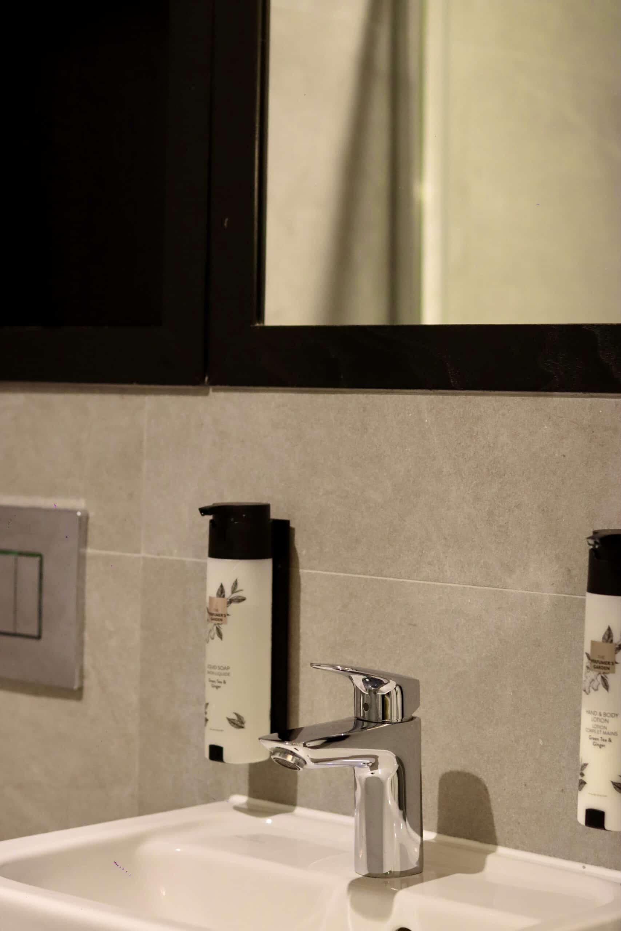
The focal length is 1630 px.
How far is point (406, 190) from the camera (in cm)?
127.9
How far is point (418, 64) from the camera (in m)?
1.281
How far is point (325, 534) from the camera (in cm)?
126.3
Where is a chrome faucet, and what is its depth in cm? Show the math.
Location: (371, 767)
Edges: (345, 667), (399, 875)
Size in the image = √((399 - 345)² + (875 - 667)²) = 215 px
Physical size ≈ 14.8 cm
Depth = focal length × physical size / size in the image = 1630 × 14.8 / 215 = 112.2 cm
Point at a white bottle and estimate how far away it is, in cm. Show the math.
Location: (237, 631)
Edges: (235, 762), (241, 503)
Size in the image = √((241 - 235)² + (762 - 503)²) = 259 px
Physical size ≈ 19.4 cm
Depth = focal length × physical size / size in the image = 1630 × 19.4 / 259 = 122.1 cm
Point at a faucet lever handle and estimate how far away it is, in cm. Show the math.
Location: (379, 692)
Edges: (310, 664), (415, 708)
Size in the image = √((415 - 310)² + (708 - 664)²) = 114 px
Physical size ≈ 7.9 cm
Depth = focal length × physical size / size in the image = 1630 × 7.9 / 114 = 113.0 cm
